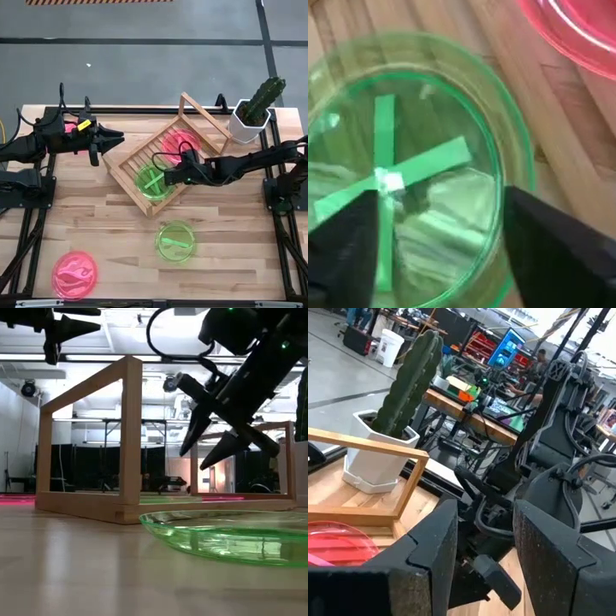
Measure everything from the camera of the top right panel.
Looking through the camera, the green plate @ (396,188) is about 0.20 m away.
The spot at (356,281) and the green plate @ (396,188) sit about 0.13 m from each other.
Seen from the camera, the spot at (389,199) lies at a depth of 0.20 m.
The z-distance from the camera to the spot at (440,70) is 0.21 m.
